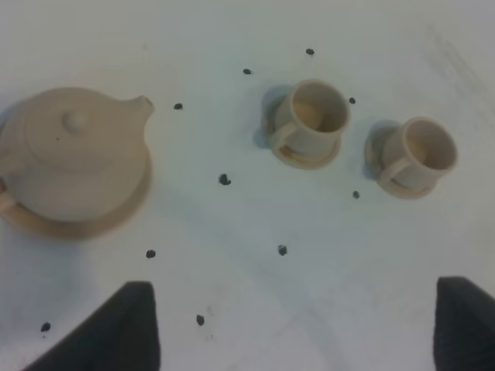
### If you cropped inward from the right edge of this photo, which would be cut off first, the teapot or the handle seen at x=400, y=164?
the handle

### Which side edge of the image is the teapot not nearer to than the handle, left or right?
right

